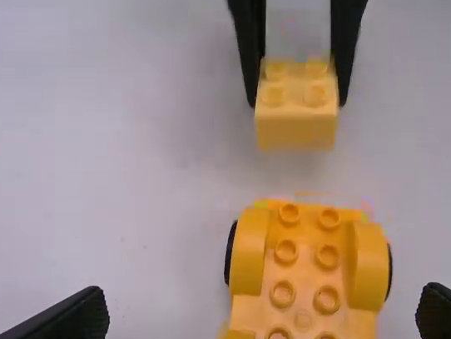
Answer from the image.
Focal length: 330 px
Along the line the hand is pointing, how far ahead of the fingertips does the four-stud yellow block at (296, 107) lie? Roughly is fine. 6cm
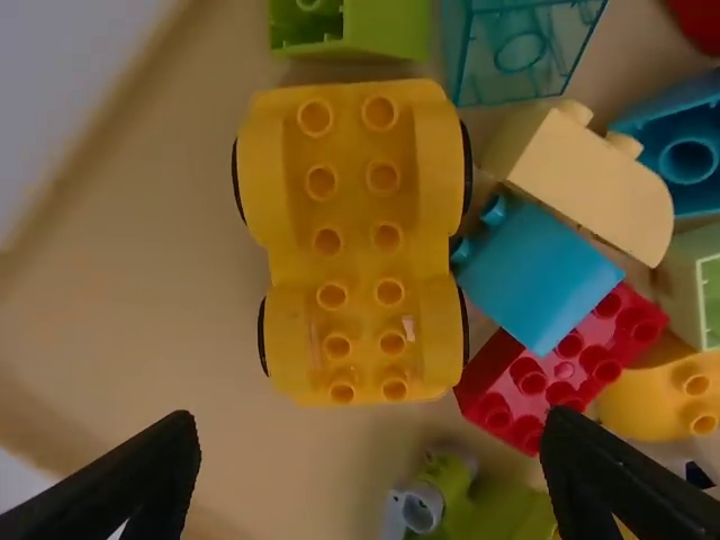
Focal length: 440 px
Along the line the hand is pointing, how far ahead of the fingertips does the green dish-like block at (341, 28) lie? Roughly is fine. 5cm
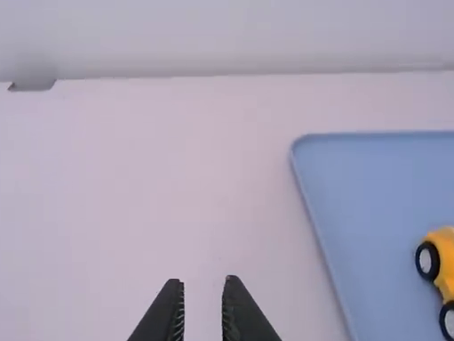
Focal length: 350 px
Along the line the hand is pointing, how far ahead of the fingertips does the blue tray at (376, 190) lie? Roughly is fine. 23cm
